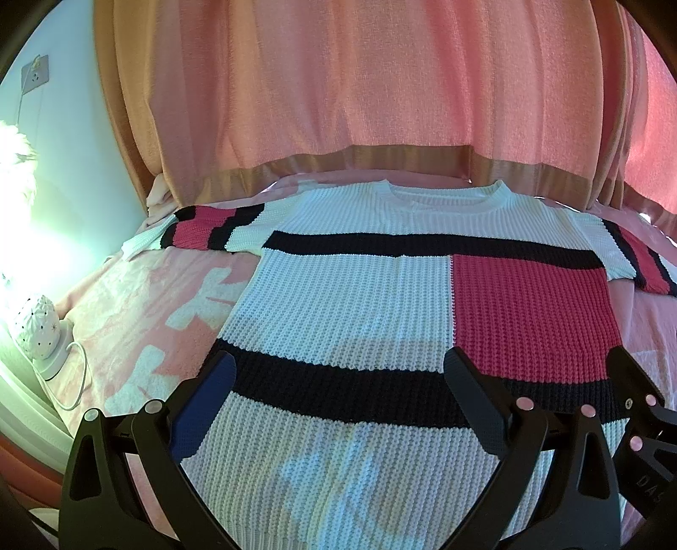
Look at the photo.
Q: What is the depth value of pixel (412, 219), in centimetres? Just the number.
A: 34.0
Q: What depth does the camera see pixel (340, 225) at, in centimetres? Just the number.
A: 34.6
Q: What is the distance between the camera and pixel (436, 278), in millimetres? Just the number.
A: 254
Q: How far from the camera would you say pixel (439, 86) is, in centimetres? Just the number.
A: 33.0
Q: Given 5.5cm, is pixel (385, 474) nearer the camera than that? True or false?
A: false
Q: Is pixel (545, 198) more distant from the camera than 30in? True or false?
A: false
